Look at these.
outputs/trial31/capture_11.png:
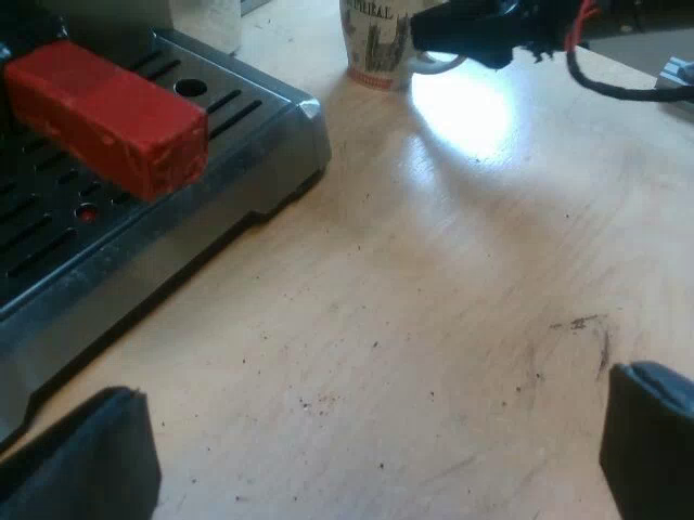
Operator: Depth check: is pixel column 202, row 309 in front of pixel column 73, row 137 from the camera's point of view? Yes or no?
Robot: no
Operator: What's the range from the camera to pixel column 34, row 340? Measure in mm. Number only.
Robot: 276
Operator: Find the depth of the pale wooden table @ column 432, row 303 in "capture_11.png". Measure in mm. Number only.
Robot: 370
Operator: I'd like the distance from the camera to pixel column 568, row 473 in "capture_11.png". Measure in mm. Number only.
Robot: 308
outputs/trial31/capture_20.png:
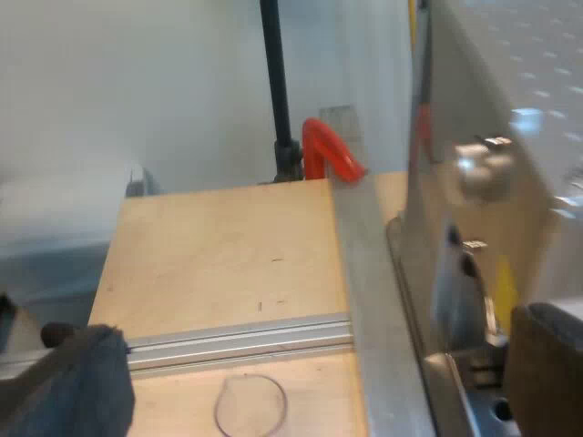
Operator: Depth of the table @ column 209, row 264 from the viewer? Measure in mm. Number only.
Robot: 669
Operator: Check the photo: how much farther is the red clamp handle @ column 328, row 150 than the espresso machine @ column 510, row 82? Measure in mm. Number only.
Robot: 417
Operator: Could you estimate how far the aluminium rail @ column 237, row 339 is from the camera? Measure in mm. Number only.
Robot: 559
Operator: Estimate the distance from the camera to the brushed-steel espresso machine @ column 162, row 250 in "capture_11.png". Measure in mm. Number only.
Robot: 323
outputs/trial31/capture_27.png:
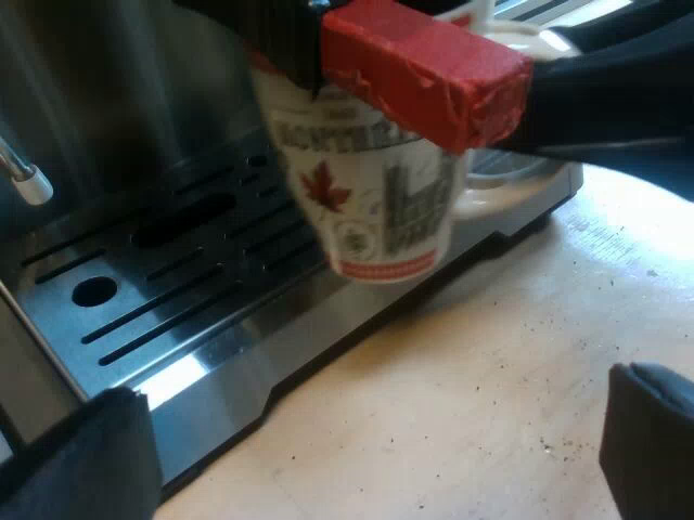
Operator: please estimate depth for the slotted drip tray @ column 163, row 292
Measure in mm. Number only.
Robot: 283
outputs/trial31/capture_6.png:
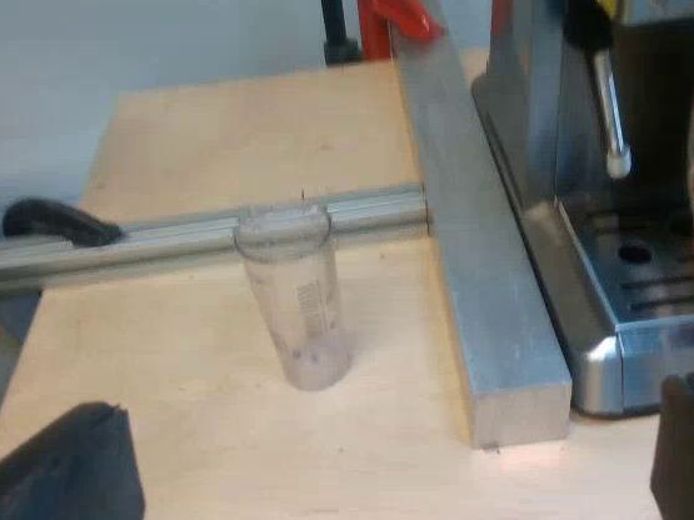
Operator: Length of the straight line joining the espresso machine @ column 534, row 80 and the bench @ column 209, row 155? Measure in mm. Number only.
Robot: 338
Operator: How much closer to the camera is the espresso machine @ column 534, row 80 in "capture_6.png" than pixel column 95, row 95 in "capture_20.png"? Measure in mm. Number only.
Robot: 622
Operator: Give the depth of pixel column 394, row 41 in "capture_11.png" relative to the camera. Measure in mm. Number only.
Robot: 473
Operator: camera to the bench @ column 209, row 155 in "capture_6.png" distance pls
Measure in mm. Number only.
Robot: 681
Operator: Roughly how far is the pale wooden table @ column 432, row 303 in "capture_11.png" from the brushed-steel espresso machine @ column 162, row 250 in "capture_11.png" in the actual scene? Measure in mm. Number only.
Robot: 149
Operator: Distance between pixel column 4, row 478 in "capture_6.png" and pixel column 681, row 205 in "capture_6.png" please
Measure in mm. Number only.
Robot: 436
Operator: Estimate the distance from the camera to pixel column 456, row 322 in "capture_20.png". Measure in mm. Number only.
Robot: 461
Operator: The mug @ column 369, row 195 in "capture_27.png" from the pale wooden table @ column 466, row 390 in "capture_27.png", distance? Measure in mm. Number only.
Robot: 135
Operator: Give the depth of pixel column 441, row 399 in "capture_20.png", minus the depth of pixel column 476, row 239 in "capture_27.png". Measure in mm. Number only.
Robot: 112
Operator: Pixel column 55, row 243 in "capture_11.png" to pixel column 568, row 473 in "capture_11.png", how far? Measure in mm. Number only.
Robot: 259
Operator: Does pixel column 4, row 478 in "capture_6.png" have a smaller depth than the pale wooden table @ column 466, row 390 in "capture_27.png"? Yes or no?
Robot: yes
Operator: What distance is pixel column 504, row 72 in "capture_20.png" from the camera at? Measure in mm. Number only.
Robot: 301
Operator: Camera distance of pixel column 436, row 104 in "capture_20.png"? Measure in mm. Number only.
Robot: 385
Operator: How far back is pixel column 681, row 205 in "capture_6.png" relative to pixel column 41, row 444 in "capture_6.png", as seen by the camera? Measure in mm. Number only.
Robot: 349
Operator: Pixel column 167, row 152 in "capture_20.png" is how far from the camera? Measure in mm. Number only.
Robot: 1127
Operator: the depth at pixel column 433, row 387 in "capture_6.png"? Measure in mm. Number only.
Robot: 444
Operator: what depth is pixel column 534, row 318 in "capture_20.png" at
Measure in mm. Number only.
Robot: 107
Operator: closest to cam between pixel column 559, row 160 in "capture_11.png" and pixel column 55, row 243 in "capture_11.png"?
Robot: pixel column 55, row 243 in "capture_11.png"
